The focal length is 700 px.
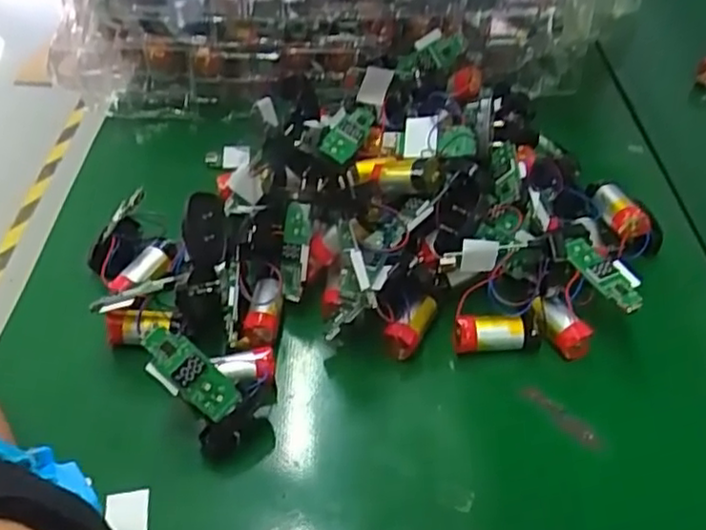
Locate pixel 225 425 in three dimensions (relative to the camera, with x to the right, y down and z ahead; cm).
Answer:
(-4.8, 6.1, 26.7)

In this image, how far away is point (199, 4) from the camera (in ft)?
1.287

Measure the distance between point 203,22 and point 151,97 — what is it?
6.1 centimetres

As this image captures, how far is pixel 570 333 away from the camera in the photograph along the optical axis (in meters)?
0.301

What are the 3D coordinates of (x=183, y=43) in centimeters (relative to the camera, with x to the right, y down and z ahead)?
(-9.7, -12.8, 40.3)

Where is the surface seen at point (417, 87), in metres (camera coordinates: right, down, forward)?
(0.031, -0.085, 0.333)

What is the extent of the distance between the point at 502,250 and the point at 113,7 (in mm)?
264

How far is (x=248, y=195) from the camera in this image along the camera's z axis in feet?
1.209

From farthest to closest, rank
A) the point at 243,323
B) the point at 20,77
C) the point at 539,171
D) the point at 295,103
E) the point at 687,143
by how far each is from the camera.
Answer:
the point at 20,77, the point at 687,143, the point at 295,103, the point at 539,171, the point at 243,323

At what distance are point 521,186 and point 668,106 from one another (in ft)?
0.812

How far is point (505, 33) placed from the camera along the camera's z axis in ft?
1.416

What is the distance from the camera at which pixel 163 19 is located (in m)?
0.403

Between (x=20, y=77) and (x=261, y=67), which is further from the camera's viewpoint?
(x=20, y=77)

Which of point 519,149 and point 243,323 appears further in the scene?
point 519,149

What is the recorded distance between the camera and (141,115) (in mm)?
437

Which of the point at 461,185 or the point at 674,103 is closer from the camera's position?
the point at 461,185

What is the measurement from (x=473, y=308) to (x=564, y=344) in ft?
0.136

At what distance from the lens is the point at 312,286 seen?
0.335 meters

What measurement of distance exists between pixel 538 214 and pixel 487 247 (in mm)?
47

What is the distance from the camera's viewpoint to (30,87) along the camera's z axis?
6.682ft

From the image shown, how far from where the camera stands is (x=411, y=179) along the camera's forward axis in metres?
0.309

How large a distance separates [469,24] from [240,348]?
0.226 metres

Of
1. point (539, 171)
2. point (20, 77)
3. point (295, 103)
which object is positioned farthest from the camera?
point (20, 77)
